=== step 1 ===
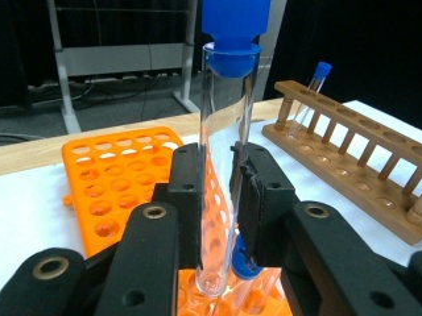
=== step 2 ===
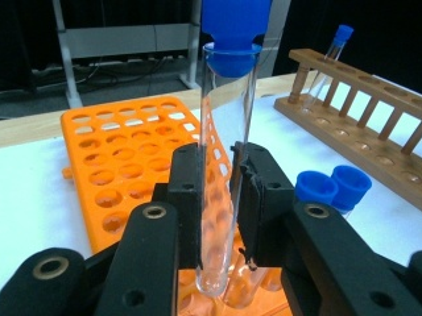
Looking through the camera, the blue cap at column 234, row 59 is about 6.3 cm away.
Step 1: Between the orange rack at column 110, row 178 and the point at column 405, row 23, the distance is 121.4 cm.
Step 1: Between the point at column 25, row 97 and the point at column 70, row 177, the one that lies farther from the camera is the point at column 25, row 97.
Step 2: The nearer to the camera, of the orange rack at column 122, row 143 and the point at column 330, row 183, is the point at column 330, row 183.
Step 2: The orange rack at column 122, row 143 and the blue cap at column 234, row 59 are 19.8 cm apart.
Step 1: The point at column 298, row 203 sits 7.6 cm from the camera.
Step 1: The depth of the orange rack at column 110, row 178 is 25.5 cm.
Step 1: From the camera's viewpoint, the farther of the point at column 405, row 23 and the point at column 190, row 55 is the point at column 190, row 55.
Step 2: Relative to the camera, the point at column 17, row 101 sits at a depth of 154.0 cm.
